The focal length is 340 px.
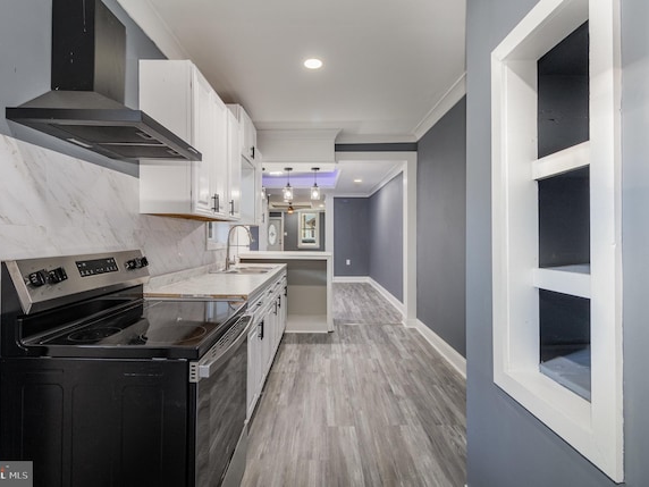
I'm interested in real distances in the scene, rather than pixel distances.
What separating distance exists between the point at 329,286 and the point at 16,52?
370cm

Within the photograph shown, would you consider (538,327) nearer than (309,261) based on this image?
Yes

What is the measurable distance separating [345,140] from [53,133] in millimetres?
3785

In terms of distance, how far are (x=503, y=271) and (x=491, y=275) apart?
98 millimetres

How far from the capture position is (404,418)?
2.39m

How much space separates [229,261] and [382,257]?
4461 mm

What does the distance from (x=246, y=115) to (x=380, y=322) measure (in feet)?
11.1

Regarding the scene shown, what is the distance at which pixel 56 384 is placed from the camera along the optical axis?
1.05 metres

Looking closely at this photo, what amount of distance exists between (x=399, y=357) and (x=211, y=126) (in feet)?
9.34

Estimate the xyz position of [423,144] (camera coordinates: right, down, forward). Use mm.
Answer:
(1286, -1281, 4461)

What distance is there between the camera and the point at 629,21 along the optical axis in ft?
2.55

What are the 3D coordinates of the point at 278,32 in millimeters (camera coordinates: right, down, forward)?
(-315, -1442, 2325)

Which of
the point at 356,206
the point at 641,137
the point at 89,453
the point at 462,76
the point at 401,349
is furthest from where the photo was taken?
the point at 356,206

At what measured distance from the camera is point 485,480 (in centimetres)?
143

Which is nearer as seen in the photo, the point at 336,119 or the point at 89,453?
the point at 89,453

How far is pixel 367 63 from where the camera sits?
274cm

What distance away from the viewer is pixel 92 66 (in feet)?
4.67

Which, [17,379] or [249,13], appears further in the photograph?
[249,13]

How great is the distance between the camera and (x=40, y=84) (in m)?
1.32

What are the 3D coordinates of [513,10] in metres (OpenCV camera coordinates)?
(0.66, -0.81, 1.21)

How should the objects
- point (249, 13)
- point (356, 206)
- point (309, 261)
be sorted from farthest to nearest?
1. point (356, 206)
2. point (309, 261)
3. point (249, 13)

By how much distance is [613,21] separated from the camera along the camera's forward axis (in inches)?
31.8

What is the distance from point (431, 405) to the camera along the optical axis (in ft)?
8.45
